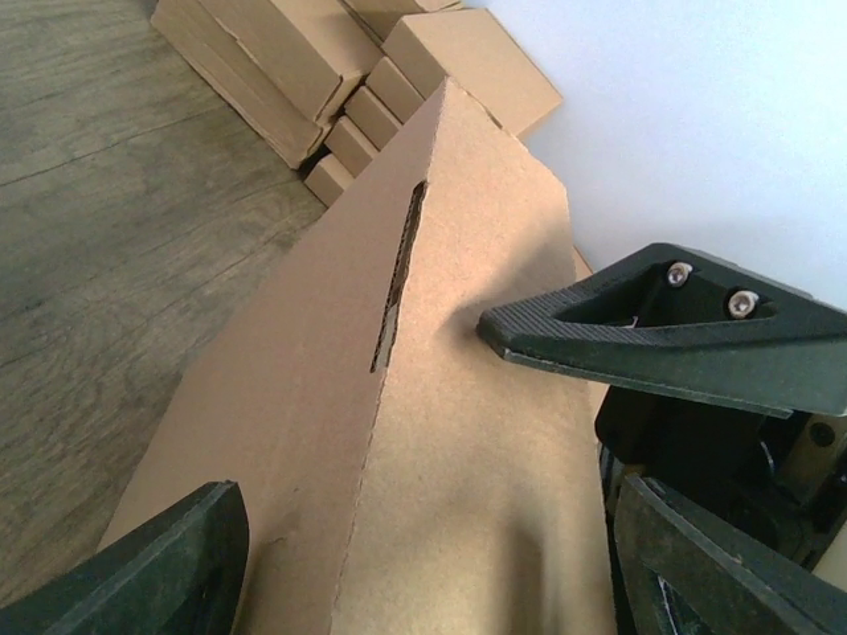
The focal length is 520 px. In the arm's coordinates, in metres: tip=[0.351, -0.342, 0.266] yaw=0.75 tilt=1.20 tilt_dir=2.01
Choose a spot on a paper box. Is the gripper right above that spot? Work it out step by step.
Paper box: at (368, 113)
Spot straight below the gripper: (432, 511)
Error right in the image ≈ 0.054 m (as if seen from straight overhead; perspective puts the point's pixel left of the landing spot)
Error up in the image ≈ 0.403 m
Image right, in the arm's axes = (cos(yaw), sin(yaw)) = (cos(0.75), sin(0.75)) = (0.732, 0.682)
Image up, in the arm's axes = (-sin(yaw), cos(yaw)) = (-0.682, 0.732)
Move = error right × image right + error up × image up = 0.054 × (0.732, 0.682) + 0.403 × (-0.682, 0.732) = (-0.235, 0.332) m
Goal = tip + move = (0.351, -0.342) + (-0.235, 0.332) = (0.116, -0.010) m
Length of the move = √((-0.235)² + 0.332²) = 0.407 m
Lined up (within 0.02 m)? 0.407 ≥ 0.02, so no
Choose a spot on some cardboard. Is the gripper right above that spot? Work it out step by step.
Cardboard: at (389, 85)
Spot straight below the gripper: (432, 511)
Error right in the image ≈ 0.055 m (as if seen from straight overhead; perspective puts the point's pixel left of the landing spot)
Error up in the image ≈ 0.402 m
Image right, in the arm's axes = (cos(yaw), sin(yaw)) = (cos(0.75), sin(0.75)) = (0.732, 0.682)
Image up, in the arm's axes = (-sin(yaw), cos(yaw)) = (-0.682, 0.732)
Move = error right × image right + error up × image up = 0.055 × (0.732, 0.682) + 0.402 × (-0.682, 0.732) = (-0.234, 0.332) m
Goal = tip + move = (0.351, -0.342) + (-0.234, 0.332) = (0.117, -0.010) m
Length of the move = √((-0.234)² + 0.332²) = 0.406 m
Lined up (within 0.02 m)? 0.406 ≥ 0.02, so no
